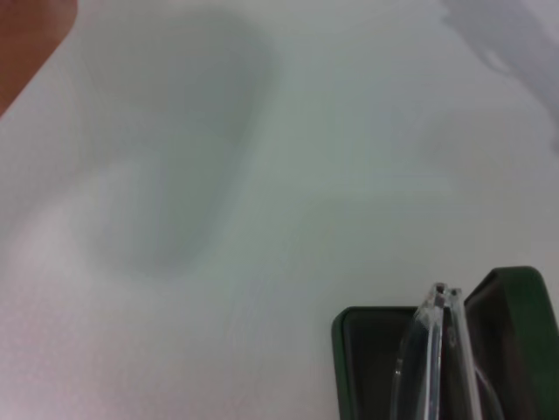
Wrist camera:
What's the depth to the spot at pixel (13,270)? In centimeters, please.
24.8 cm, roughly.

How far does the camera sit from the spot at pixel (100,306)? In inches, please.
Estimated at 9.9 in.

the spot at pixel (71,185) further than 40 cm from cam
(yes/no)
no

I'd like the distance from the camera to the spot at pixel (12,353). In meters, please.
It's 0.235 m away.

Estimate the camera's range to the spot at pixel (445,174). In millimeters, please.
I'd estimate 320 mm.

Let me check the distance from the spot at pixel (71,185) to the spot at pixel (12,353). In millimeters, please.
Approximately 85 mm.

